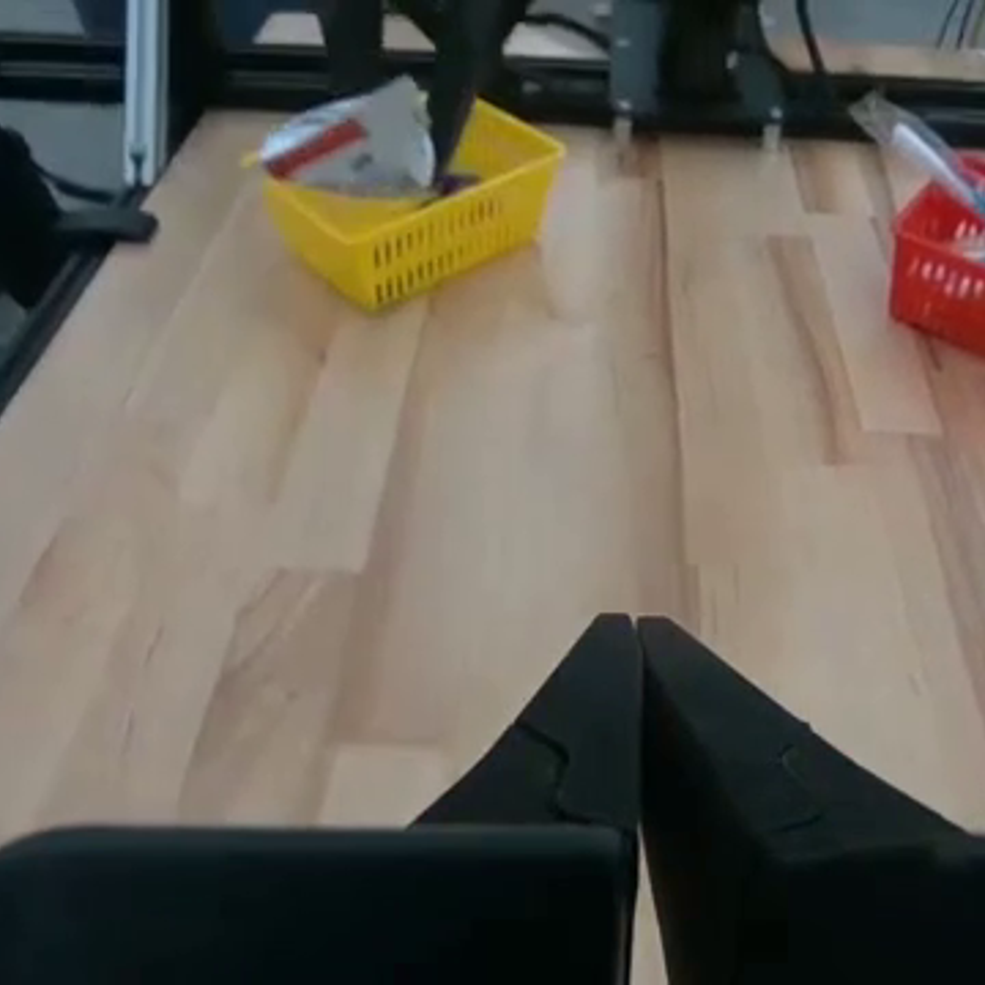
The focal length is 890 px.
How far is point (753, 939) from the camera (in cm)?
6.1
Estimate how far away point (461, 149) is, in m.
0.56
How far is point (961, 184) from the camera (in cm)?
49.1
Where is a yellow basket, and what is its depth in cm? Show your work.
Position in the image: (384, 247)
Edges: (296, 253), (561, 158)
Apparent size = sqrt((561 - 296)**2 + (253 - 158)**2) = 282 px
Actual size ~ 15.8 cm
Depth = focal length * actual size / apparent size = 890 * 15.8 / 282 = 49.9 cm
